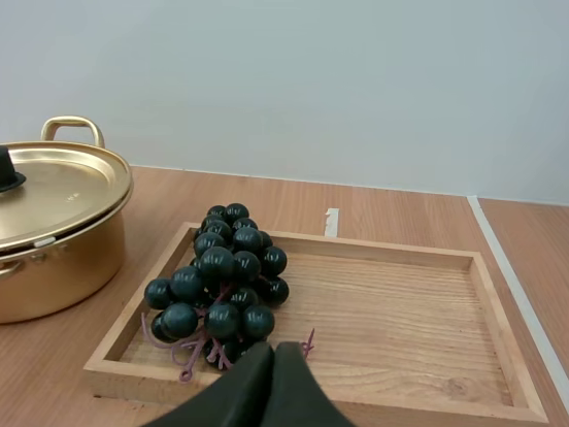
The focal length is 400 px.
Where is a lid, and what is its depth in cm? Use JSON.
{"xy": [77, 181], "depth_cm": 30.4}
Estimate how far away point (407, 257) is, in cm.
34.4
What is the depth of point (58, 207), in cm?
26.9
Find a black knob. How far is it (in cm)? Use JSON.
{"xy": [4, 179], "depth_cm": 27.3}
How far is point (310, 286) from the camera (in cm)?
31.8
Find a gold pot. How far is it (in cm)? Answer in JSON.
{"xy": [57, 234], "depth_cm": 24.4}
